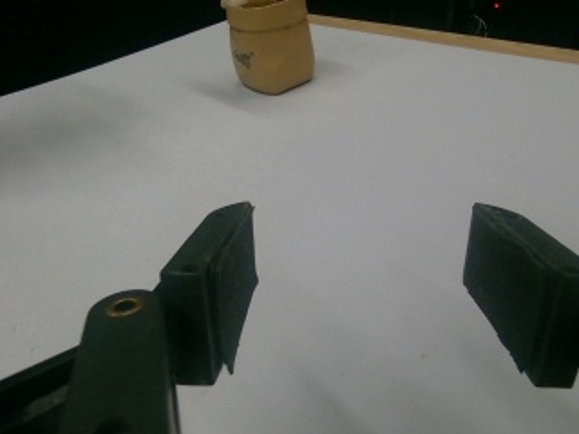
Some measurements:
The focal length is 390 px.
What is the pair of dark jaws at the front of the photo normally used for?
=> Gripping and picking up objects
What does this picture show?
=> It shows a dark two-jawed gripper held open over a white surface, with a tan, pouch-like container standing near the far edge.
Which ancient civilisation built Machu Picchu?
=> The Inca
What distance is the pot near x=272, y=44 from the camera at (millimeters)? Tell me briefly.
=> 347 millimeters from the camera.
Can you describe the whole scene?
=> Two dark gripper jaws reach in from the left and right over a mostly empty white surface. A tan container with a folded-over rim and dark markings stands towards the back. Behind the surface the background is very dark, with a light brown edge and a small red light at the upper right.
